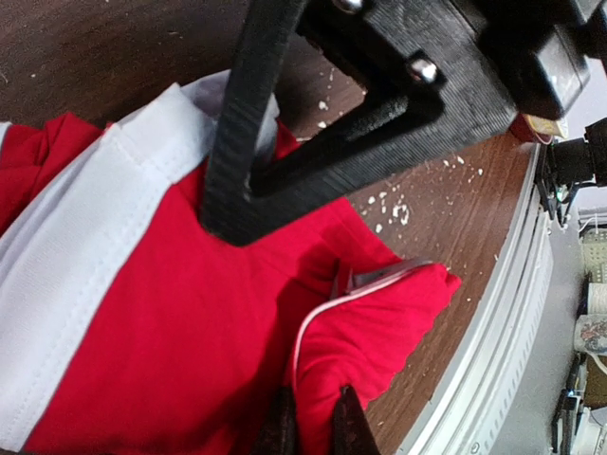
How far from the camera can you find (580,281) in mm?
527

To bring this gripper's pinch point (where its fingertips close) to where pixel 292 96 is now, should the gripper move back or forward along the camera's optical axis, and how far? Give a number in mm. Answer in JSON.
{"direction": "forward", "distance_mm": 29}

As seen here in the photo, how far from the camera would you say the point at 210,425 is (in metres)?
0.085

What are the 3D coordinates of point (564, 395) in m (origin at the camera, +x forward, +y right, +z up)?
(0.407, 0.461, -0.291)

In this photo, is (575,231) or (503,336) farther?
(575,231)

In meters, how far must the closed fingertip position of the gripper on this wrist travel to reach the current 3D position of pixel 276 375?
0.015

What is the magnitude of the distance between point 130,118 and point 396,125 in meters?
0.073

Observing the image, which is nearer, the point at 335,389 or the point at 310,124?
the point at 335,389

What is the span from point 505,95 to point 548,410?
0.541 metres

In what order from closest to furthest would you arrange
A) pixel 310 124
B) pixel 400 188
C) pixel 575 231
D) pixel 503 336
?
pixel 310 124, pixel 400 188, pixel 503 336, pixel 575 231

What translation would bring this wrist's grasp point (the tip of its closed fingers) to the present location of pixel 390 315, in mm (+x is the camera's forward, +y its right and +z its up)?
(7, 25, 26)

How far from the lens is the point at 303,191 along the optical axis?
0.247 ft

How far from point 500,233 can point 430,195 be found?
0.361ft

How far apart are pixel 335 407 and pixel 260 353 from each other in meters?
0.031

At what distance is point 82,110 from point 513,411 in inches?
15.29

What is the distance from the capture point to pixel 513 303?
0.243 metres

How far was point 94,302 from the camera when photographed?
7.0 cm

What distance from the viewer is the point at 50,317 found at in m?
0.060

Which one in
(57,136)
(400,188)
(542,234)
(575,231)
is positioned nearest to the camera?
(57,136)

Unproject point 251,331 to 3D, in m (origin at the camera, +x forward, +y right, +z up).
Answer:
(0.096, -0.019, -0.030)

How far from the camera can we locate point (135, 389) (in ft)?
0.244

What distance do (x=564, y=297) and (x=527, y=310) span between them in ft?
0.765

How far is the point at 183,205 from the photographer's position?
0.088m

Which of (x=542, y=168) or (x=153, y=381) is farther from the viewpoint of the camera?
(x=542, y=168)

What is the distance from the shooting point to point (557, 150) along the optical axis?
0.348 meters

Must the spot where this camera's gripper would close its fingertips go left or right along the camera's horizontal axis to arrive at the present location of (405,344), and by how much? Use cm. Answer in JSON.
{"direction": "right", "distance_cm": 3.1}

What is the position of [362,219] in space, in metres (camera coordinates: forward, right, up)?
(0.139, 0.022, 0.008)
